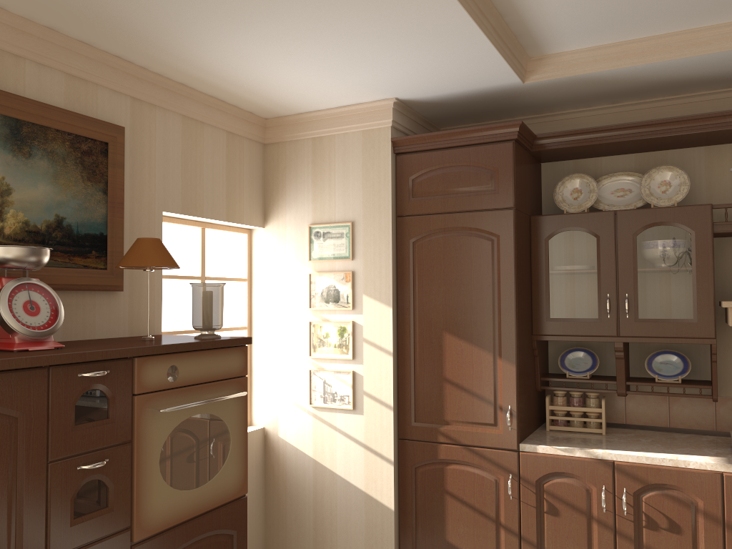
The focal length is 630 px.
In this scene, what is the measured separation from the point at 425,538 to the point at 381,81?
2191 mm

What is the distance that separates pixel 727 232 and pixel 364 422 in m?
1.91

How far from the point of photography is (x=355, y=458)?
3.23 m

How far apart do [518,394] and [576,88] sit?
148 centimetres

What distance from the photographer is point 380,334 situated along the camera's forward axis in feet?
10.5

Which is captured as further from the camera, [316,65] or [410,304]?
[410,304]

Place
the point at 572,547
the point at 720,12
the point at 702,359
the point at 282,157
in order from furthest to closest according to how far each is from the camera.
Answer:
the point at 282,157 → the point at 702,359 → the point at 572,547 → the point at 720,12

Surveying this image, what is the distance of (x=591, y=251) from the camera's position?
10.1 feet

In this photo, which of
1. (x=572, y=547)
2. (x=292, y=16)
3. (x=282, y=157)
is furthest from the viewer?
(x=282, y=157)

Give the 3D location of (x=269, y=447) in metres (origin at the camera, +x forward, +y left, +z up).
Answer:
(3.48, 0.53, -0.95)

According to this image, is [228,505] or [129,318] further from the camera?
[129,318]

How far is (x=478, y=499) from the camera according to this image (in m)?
2.97

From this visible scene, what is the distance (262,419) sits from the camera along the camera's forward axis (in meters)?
3.50

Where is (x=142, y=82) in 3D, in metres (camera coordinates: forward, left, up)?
(2.75, 0.97, 0.83)

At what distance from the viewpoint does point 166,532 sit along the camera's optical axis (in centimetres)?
219

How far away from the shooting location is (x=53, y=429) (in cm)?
181

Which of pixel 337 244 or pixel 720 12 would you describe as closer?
pixel 720 12

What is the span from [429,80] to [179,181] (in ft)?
4.09

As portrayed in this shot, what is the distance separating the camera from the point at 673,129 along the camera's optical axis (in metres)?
2.90

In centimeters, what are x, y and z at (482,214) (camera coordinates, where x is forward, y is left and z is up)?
(300, -55, 29)

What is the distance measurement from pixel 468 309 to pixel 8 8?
7.20ft

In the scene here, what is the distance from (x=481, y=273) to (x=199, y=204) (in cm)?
140

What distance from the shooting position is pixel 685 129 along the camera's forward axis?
2.88 m
